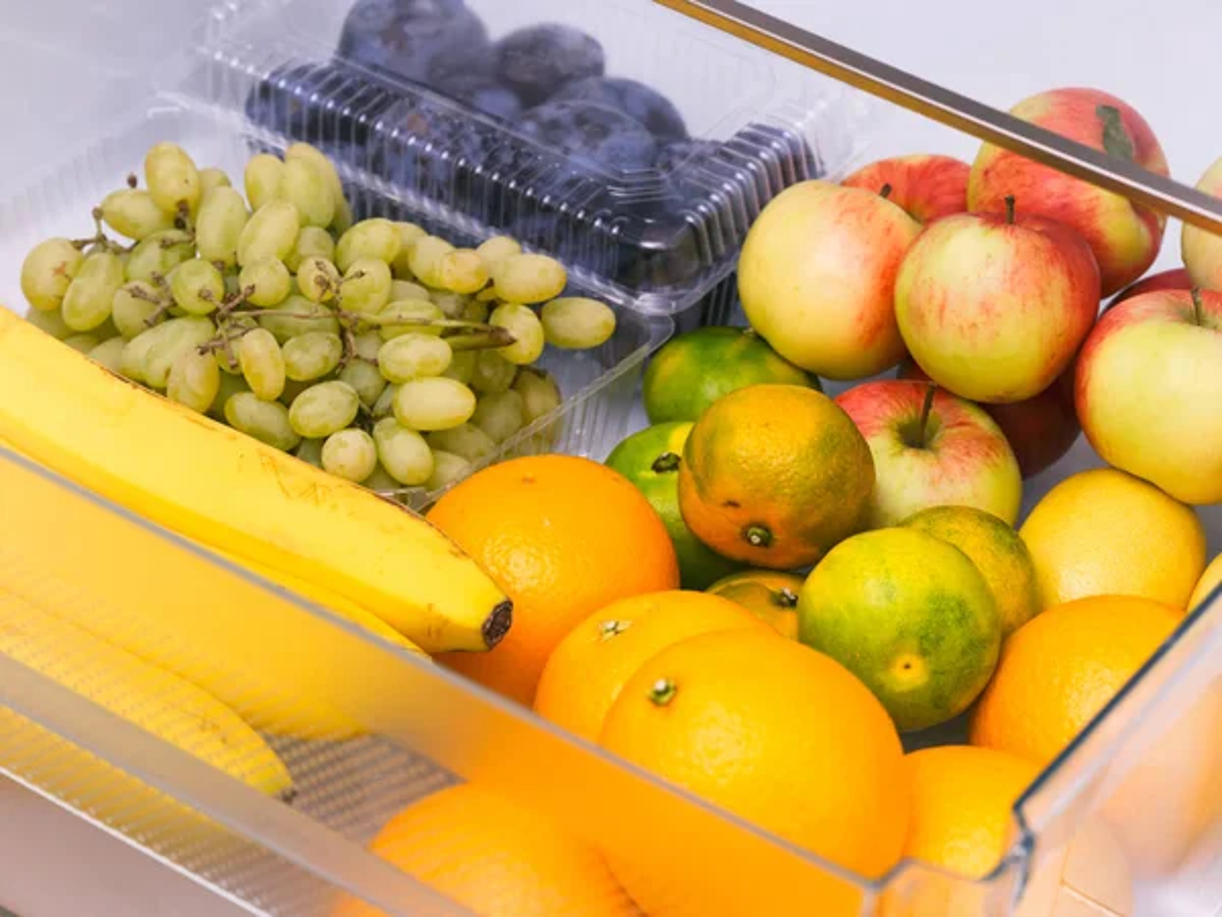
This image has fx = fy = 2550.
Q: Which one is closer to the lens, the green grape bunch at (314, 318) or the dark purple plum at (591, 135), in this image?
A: The green grape bunch.
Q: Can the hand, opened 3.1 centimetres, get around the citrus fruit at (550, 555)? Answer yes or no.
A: No.
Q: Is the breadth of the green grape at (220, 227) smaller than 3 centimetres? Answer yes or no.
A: Yes.
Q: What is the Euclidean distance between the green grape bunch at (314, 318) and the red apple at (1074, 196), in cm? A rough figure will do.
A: 25 centimetres.
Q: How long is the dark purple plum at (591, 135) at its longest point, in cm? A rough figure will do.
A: 5 centimetres.
